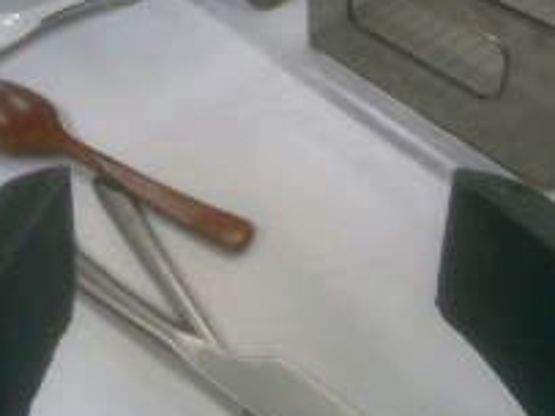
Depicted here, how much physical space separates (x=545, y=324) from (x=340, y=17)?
0.240 metres

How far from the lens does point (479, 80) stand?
1.004 ft

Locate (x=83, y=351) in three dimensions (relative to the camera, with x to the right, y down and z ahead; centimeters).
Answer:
(-7.6, 5.6, 22.8)

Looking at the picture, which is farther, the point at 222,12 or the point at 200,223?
the point at 222,12

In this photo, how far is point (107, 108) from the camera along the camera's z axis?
30.9 cm

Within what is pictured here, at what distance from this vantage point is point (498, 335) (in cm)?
9.3

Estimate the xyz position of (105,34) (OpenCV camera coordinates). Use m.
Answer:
(-0.105, -0.106, 0.347)

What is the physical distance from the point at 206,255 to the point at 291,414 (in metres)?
0.077

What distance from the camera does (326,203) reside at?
268 mm

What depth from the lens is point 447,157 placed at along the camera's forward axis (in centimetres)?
28.2

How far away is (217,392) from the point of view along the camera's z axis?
0.219 meters

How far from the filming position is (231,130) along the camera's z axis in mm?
296

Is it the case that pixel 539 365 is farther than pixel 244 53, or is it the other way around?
pixel 244 53

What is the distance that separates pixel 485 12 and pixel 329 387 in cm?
14.9

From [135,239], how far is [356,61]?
145 millimetres

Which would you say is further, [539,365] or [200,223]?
[200,223]

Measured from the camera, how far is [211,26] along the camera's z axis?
0.348 meters

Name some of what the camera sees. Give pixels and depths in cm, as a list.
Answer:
- knife blade (282, 398): 20.7 cm
